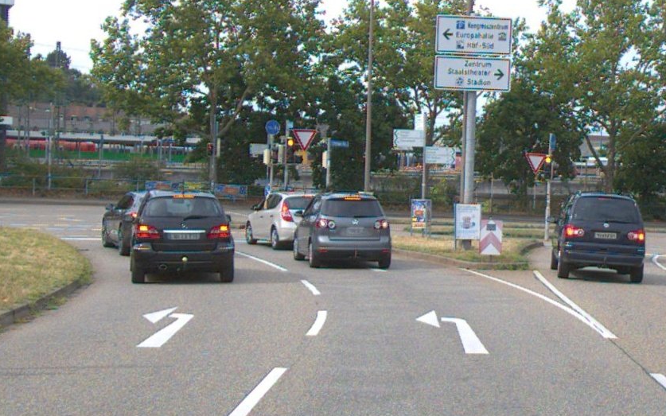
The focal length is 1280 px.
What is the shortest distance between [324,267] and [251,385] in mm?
16632

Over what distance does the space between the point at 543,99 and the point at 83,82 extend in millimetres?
25071

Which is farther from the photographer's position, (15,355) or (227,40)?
(227,40)

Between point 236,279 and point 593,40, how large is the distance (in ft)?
168

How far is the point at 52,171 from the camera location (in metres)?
64.0

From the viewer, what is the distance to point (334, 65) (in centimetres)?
7134

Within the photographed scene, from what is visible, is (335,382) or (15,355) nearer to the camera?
(335,382)

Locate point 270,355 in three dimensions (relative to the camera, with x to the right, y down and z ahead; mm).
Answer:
(-590, 1344, 12351)

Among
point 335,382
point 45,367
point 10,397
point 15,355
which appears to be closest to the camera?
point 10,397

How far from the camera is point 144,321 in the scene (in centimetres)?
1577

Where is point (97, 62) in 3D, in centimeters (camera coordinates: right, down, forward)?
(-1141, -677, 6417)

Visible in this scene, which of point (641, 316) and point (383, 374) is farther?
point (641, 316)

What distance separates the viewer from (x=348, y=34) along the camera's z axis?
67.7 metres

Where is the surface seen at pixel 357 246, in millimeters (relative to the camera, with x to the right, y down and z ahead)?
(529, 771, 27227)

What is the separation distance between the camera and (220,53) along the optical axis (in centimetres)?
6465

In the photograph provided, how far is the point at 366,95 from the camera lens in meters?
68.6

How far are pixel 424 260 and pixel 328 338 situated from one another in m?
15.9

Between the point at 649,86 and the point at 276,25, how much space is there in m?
22.2

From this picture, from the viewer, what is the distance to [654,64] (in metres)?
71.3

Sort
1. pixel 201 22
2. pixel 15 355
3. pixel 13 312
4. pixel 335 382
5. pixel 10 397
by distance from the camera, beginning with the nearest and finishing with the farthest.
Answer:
pixel 10 397 → pixel 335 382 → pixel 15 355 → pixel 13 312 → pixel 201 22

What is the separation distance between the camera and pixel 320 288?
21.4 meters

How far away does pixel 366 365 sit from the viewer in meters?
11.9

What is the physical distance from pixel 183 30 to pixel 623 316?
49.5m
